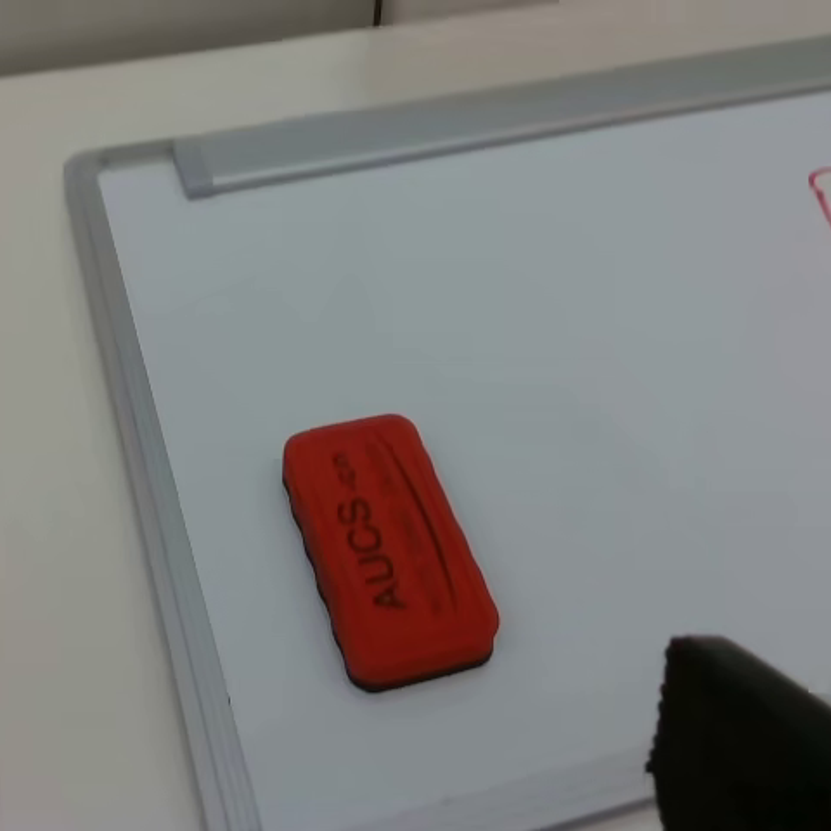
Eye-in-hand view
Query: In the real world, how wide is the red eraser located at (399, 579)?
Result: 5.8 centimetres.
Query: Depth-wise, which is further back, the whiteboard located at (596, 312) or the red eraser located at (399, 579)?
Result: The whiteboard.
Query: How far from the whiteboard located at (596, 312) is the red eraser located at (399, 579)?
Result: 19.0 centimetres.
